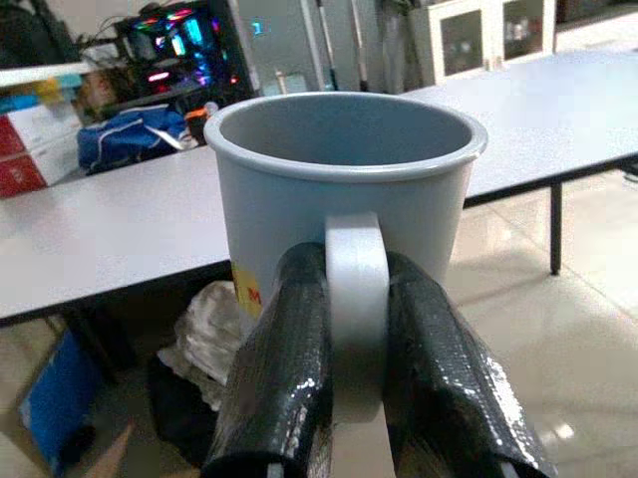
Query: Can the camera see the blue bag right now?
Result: yes
